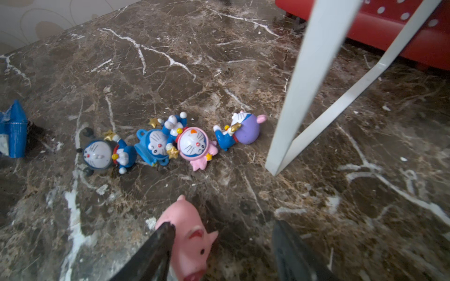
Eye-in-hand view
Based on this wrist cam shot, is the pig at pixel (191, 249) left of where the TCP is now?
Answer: Yep
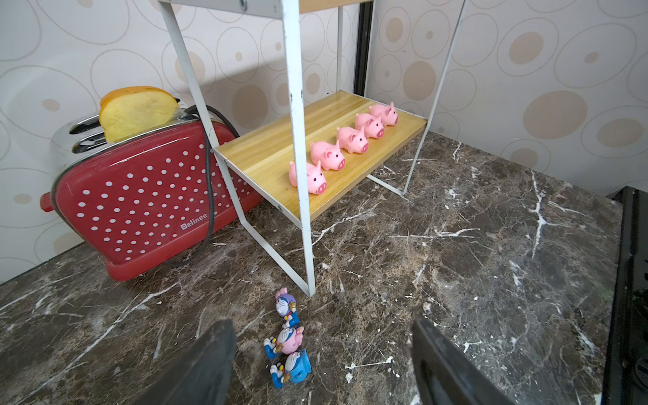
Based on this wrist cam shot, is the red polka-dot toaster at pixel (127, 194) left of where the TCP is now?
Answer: Yep
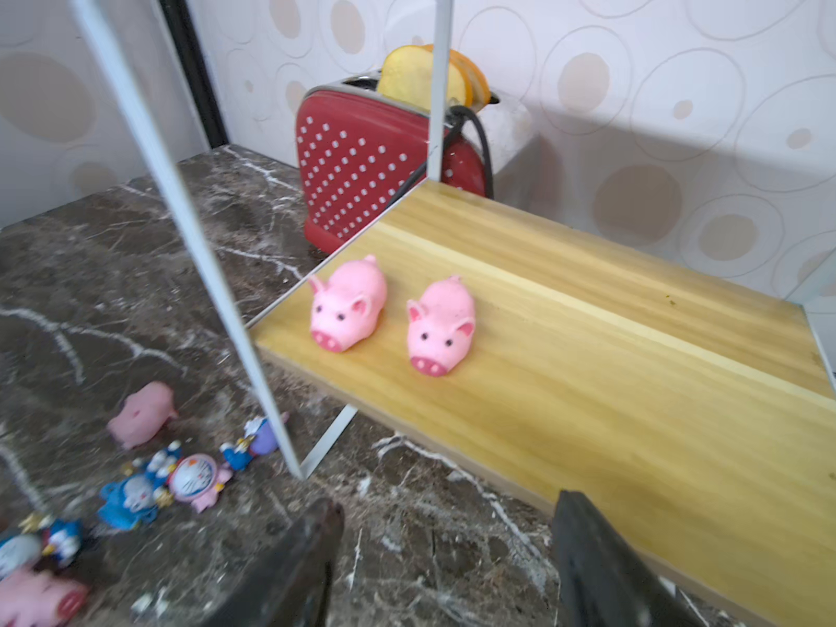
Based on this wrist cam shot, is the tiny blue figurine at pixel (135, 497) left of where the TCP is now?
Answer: Yep
